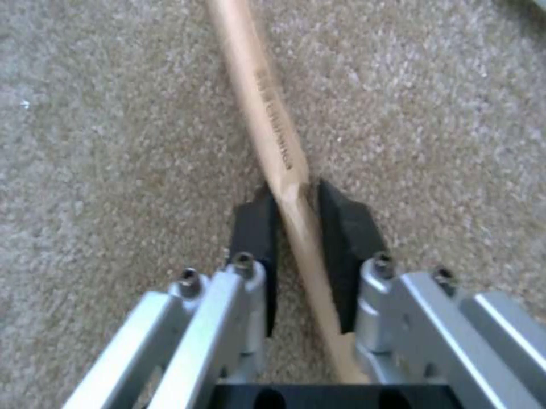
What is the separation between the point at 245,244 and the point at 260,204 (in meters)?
0.02

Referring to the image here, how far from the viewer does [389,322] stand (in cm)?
7.6

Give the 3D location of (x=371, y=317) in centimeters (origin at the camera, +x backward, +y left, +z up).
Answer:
(-7.9, -2.8, -2.5)

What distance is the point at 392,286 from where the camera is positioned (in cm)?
7.5

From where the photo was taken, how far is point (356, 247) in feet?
0.28

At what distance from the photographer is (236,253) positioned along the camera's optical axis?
87 mm

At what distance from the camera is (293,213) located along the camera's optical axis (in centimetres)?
11.1

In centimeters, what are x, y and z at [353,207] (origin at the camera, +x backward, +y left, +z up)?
(-10.3, -3.0, -0.1)

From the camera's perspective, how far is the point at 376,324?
0.258 ft

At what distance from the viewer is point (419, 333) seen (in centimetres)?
6.5

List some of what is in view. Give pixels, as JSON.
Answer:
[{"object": "stick", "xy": [267, 114]}]

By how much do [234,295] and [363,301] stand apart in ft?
0.13

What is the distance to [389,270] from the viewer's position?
0.258 feet

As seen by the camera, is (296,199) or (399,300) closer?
(399,300)
